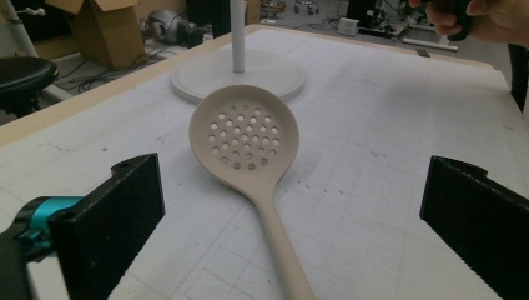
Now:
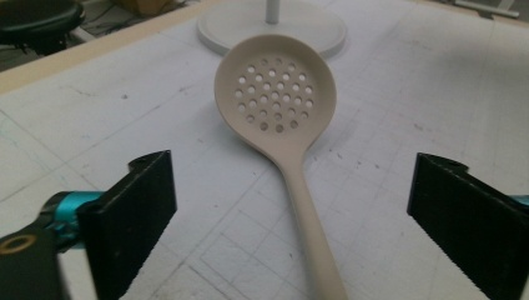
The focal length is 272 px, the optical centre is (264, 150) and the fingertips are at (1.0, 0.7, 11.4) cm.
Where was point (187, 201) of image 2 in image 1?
[170, 242]
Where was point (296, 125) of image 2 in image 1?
[266, 162]
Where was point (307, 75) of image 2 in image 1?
[272, 117]
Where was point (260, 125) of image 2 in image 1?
[233, 165]
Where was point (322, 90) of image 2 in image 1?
[286, 129]
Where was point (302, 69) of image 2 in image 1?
[267, 112]
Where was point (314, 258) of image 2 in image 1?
[291, 282]
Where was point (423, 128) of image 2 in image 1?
[379, 154]
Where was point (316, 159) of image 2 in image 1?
[286, 191]
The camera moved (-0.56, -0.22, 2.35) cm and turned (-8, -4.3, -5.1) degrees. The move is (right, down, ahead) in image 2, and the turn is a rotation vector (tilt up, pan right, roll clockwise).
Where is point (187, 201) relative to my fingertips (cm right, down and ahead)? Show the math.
In image 1: (170, 242)
Lens distortion: small
Without the rotation = (170, 242) rotated by (8, 4.3, 5.1) degrees = (189, 193)
Disparity in y = 193 - 201 = -8 px, too small to triangulate
Estimated depth ≈ 18.7 cm
Right of the camera = (x - centre x) × depth / focal length = (187 - 264) × 18.7 / 272 = -5.3 cm
Down from the camera = (y - centre y) × depth / focal length = (201 - 150) × 18.7 / 272 = 3.5 cm
Offset = (right, down, depth) - fingertips = (-5.3, 3.5, 18.7) - (1.0, 0.7, 11.4) = (-6.3, 2.8, 7.3) cm
Is that point where the fingertips would close? no
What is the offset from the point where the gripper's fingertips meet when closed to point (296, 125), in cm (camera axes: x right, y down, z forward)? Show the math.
In image 1: (266, 162)
Lens distortion: small
Without the rotation = (266, 162) rotated by (8, 4.3, 5.1) degrees = (287, 125)
Disparity in x = 287 - 296 = -9 px, too small to triangulate
Estimated depth ≈ 23.2 cm
Right of the camera = (x - centre x) × depth / focal length = (296 - 264) × 23.2 / 272 = 2.7 cm
Down from the camera = (y - centre y) × depth / focal length = (125 - 150) × 23.2 / 272 = -2.1 cm
Offset = (right, down, depth) - fingertips = (2.7, -2.1, 23.2) - (1.0, 0.7, 11.4) = (1.7, -2.8, 11.8) cm
Is that point where the fingertips would close? no
